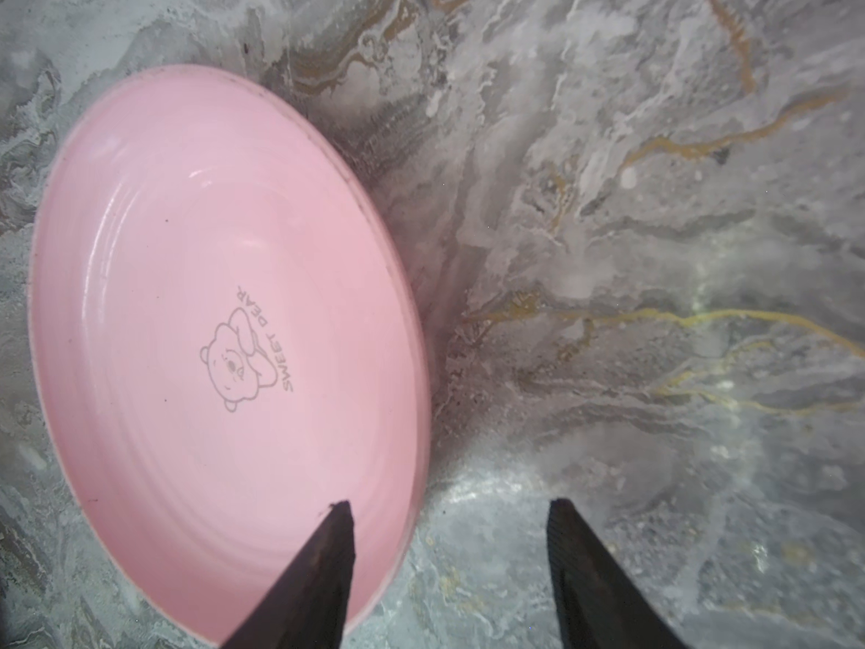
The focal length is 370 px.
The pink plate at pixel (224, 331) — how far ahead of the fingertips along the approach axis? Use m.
About 0.077 m
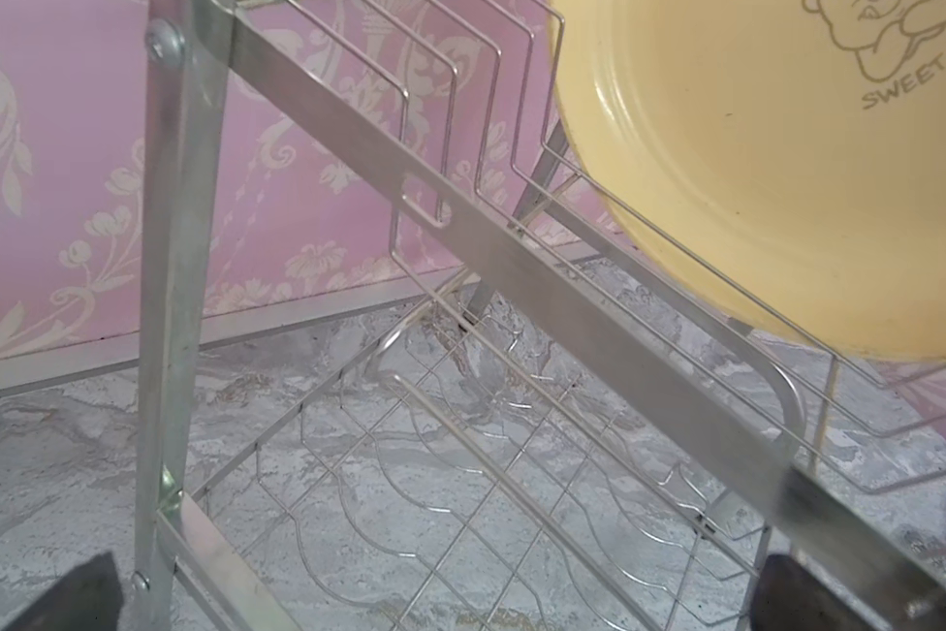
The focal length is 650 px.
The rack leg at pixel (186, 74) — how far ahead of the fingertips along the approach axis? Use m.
About 0.070 m
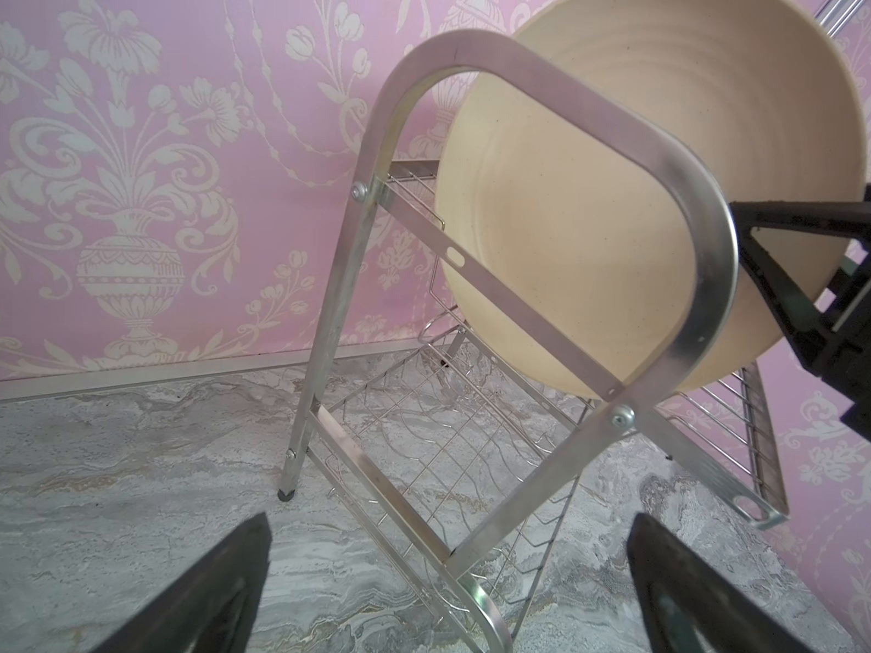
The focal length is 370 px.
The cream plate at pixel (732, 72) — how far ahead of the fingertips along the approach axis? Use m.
About 0.147 m
